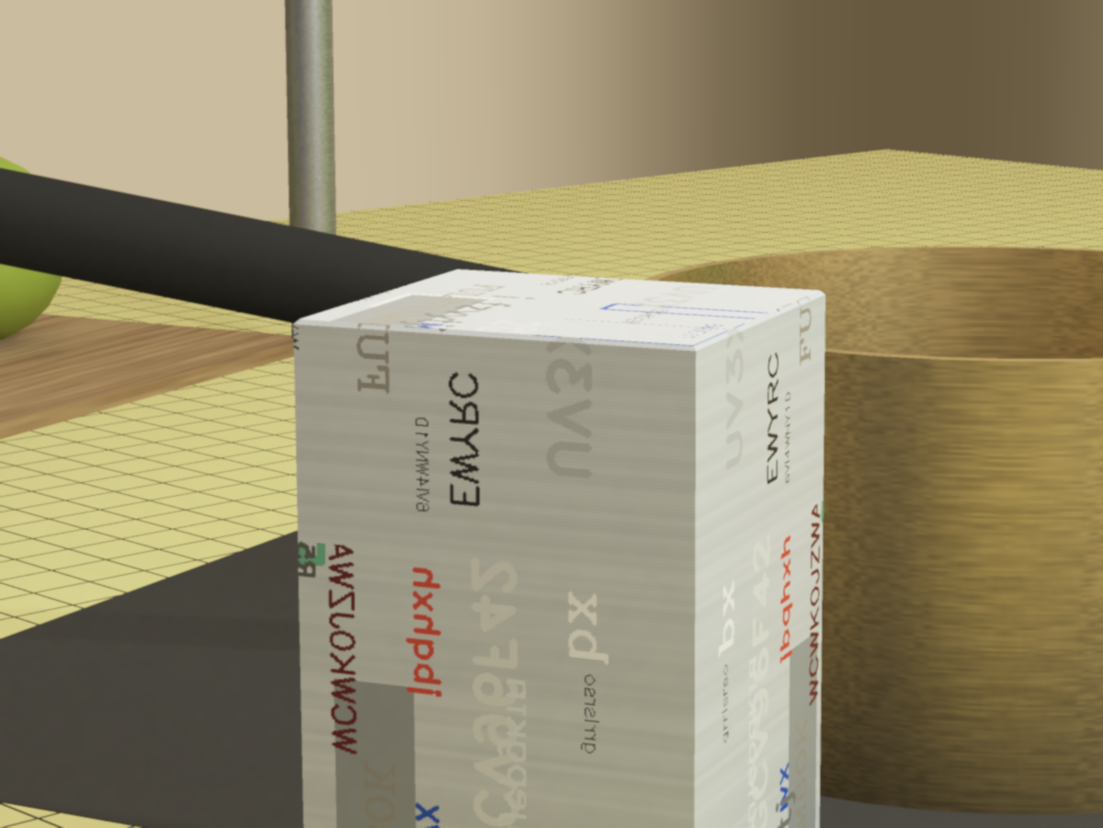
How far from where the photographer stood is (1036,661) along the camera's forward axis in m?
0.650

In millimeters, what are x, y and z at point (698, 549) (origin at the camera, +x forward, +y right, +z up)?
(522, 24, -22)

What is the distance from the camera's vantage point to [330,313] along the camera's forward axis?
550mm

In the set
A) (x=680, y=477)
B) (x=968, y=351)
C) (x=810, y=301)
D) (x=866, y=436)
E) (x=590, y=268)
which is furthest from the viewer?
(x=590, y=268)

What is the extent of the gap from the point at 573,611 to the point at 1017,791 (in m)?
0.161

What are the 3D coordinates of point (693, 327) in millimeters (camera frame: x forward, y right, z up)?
(533, 24, 14)

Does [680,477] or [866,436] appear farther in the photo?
[866,436]

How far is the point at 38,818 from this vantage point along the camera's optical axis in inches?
25.93

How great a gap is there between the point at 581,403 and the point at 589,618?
36 mm

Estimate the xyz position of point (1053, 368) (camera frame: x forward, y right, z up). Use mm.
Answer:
(637, 100, 9)

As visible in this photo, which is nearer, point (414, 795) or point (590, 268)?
point (414, 795)

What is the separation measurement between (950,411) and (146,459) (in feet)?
1.422

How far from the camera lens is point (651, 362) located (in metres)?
0.518

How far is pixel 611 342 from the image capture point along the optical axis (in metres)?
0.521

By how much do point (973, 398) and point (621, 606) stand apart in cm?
13.8

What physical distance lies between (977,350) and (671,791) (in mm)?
298

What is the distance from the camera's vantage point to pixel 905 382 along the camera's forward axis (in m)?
0.643

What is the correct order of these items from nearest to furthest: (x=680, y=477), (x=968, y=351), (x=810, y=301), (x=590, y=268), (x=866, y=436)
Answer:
(x=680, y=477), (x=810, y=301), (x=866, y=436), (x=968, y=351), (x=590, y=268)

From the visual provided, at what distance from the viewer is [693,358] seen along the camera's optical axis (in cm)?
51.5

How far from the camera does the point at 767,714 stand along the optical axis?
1.838 feet

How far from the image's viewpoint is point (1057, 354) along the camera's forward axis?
2.625 feet

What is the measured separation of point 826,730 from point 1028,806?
0.044 m
